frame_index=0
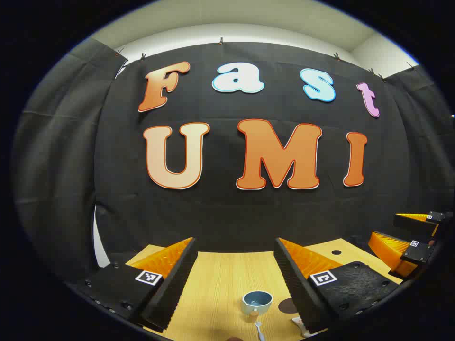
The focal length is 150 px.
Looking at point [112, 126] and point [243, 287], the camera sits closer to point [243, 287].
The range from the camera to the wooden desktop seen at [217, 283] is 40.3 centimeters.
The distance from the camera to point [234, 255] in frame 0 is 63.9 centimeters.
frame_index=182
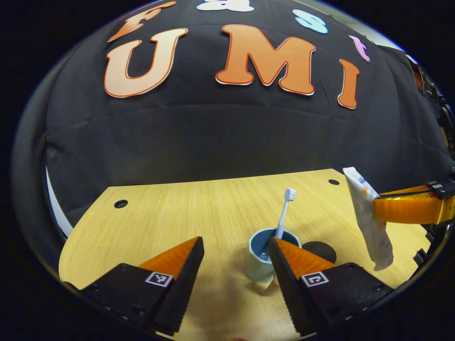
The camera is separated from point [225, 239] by 31.7 centimeters.
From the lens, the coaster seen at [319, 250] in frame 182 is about 24.3 centimeters away.
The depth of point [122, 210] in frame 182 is 39.6 centimeters.
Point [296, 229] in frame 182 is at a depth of 32.6 centimeters.
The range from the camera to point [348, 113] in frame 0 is 59.5 centimeters.
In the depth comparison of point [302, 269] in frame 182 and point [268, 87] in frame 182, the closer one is point [302, 269] in frame 182.
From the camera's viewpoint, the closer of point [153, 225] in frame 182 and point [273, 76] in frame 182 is point [153, 225] in frame 182.
